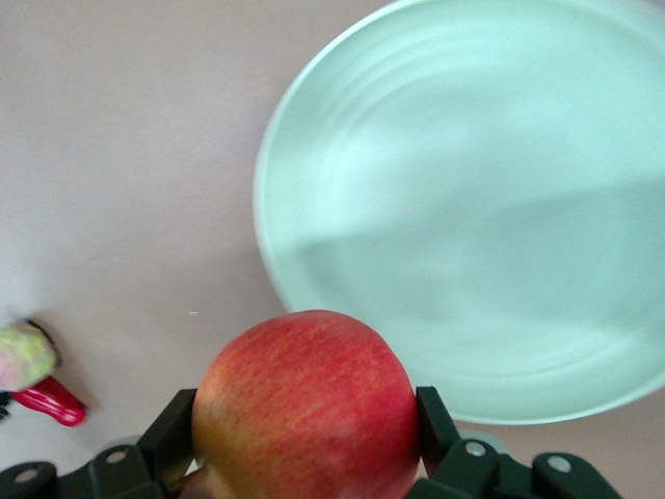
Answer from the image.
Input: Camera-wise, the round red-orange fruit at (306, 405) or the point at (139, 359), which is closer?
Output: The nearer one is the round red-orange fruit at (306, 405).
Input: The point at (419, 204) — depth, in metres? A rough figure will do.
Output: Close to 0.22 metres.
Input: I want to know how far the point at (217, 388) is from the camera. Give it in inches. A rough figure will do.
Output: Approximately 5 inches.
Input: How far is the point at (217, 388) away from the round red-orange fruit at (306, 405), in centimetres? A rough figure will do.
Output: Roughly 3 centimetres.
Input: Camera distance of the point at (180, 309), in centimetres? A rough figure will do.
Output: 36 centimetres from the camera.
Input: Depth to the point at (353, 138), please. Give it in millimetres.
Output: Roughly 216 millimetres from the viewpoint.
